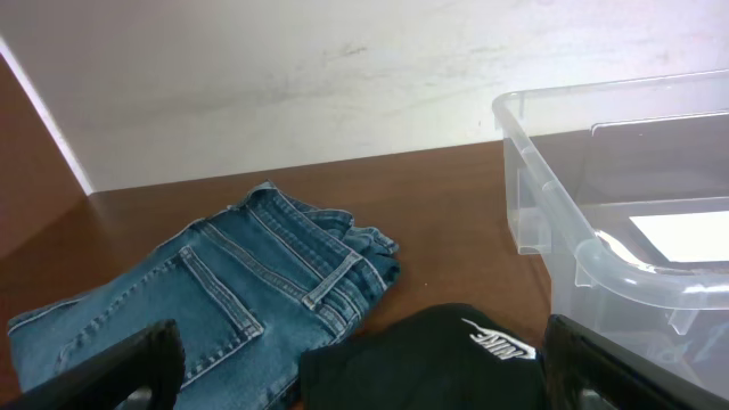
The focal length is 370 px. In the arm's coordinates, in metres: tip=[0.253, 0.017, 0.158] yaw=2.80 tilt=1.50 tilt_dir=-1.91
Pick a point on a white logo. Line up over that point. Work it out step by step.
White logo: pixel (497, 342)
Spot straight below the gripper: below the image
Offset right in the image ≈ 0.066 m
Offset up in the image ≈ 0.089 m
Image right, in the arm's axes = (cos(yaw), sin(yaw)) = (cos(2.80), sin(2.80)) = (-0.942, 0.335)
Image up, in the arm's axes = (-sin(yaw), cos(yaw)) = (-0.335, -0.942)
Move = offset right × image right + offset up × image up = 0.066 × (-0.942, 0.335) + 0.089 × (-0.335, -0.942) = (-0.092, -0.062) m
New position = tip + move = (0.253, 0.017) + (-0.092, -0.062) = (0.161, -0.045) m
Distance to move = √((-0.092)² + (-0.062)²) = 0.111 m
Lined up already (within 0.02 m)? 0.111 ≥ 0.02, so no
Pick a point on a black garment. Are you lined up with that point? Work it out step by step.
Black garment: pixel (418, 366)
Spot straight below the gripper: below the image
Offset right in the image ≈ 0.016 m
Offset up in the image ≈ 0.084 m
Image right, in the arm's axes = (cos(yaw), sin(yaw)) = (cos(2.80), sin(2.80)) = (-0.942, 0.335)
Image up, in the arm's axes = (-sin(yaw), cos(yaw)) = (-0.335, -0.942)
Move = offset right × image right + offset up × image up = 0.016 × (-0.942, 0.335) + 0.084 × (-0.335, -0.942) = (-0.043, -0.074) m
New position = tip + move = (0.253, 0.017) + (-0.043, -0.074) = (0.210, -0.057) m
Distance to move = √((-0.043)² + (-0.074)²) = 0.086 m
Lined up (within 0.02 m)? 0.086 ≥ 0.02, so no
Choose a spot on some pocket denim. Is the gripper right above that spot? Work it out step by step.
Pocket denim: pixel (269, 278)
Spot straight below the gripper: below the image
Offset right in the image ≈ -0.105 m
Offset up in the image ≈ 0.189 m
Image right, in the arm's axes = (cos(yaw), sin(yaw)) = (cos(2.80), sin(2.80)) = (-0.942, 0.335)
Image up, in the arm's axes = (-sin(yaw), cos(yaw)) = (-0.335, -0.942)
Move = offset right × image right + offset up × image up = -0.105 × (-0.942, 0.335) + 0.189 × (-0.335, -0.942) = (0.036, -0.213) m
New position = tip + move = (0.253, 0.017) + (0.036, -0.213) = (0.289, -0.196) m
Distance to move = √(0.036² + (-0.213)²) = 0.216 m
Lined up (within 0.02 m)? 0.216 ≥ 0.02, so no
